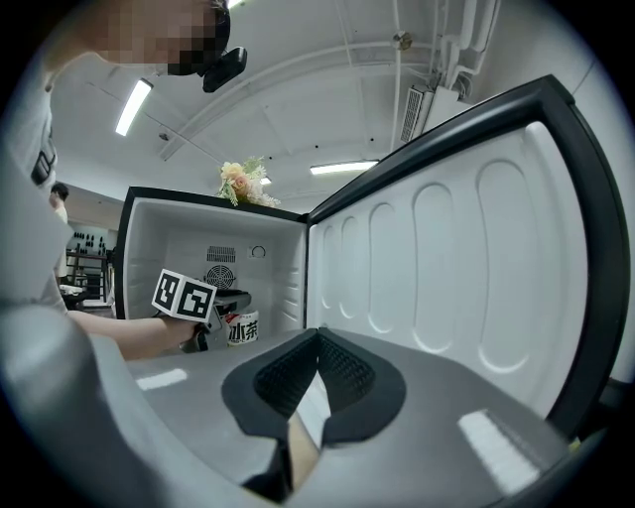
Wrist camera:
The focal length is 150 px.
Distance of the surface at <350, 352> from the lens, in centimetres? 7.1 cm
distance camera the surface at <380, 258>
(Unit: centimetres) 16.4 cm
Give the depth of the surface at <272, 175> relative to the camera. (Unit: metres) 3.607 m
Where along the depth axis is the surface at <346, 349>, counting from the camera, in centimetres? 7.4 cm
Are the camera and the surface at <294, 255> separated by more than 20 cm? yes
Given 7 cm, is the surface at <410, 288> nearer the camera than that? no
